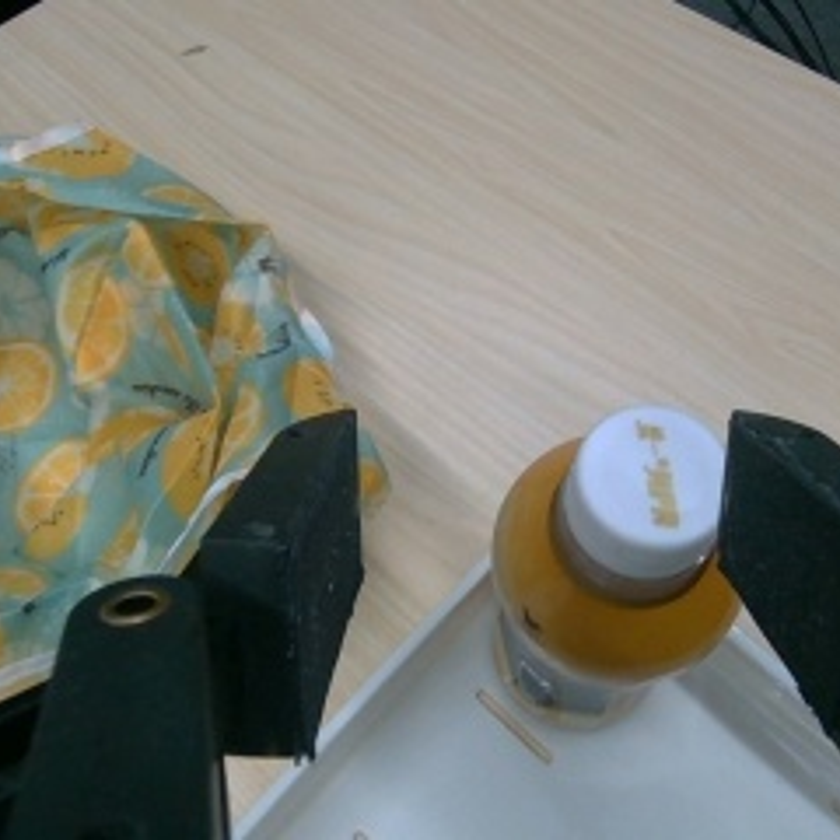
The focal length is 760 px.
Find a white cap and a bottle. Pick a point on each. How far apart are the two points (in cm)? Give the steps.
White cap: at (642, 491), depth ≈ 13.8 cm
Bottle: at (617, 596), depth ≈ 15.5 cm
Offset in the image plane ≈ 2.3 cm
Depth offset = 15.5 - 13.8 = 1.7 cm
Distance = √(offset in the image plane² + depth offset²) = √(2.3² + 1.7²) = 2.9 cm
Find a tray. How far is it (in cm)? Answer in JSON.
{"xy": [439, 764], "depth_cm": 27.1}
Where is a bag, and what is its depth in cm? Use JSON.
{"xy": [33, 344], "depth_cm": 35.5}
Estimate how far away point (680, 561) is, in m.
0.141
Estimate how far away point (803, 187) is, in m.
0.393
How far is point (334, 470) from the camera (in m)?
0.089
